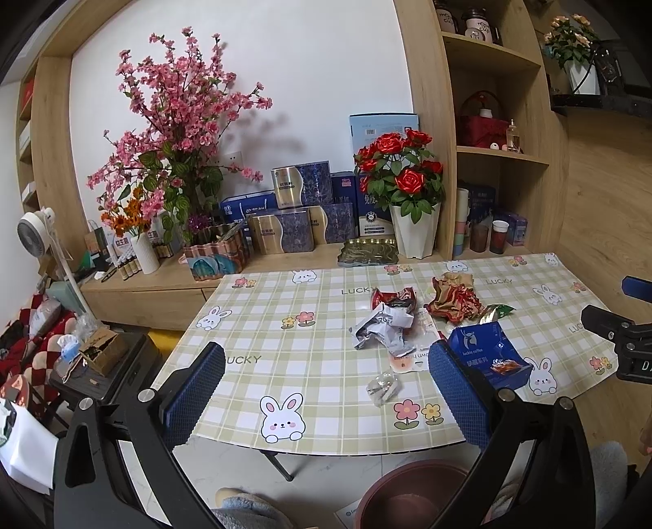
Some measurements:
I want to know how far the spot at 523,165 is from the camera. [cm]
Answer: I'd estimate 69.9 centimeters.
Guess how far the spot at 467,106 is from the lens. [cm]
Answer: Approximately 73.8 centimeters.
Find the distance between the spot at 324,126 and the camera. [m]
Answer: Around 0.923 meters.
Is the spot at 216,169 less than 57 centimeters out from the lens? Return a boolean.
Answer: False
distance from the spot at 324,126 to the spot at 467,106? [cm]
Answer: I'd say 61.4 centimeters.
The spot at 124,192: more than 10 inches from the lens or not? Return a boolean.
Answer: True
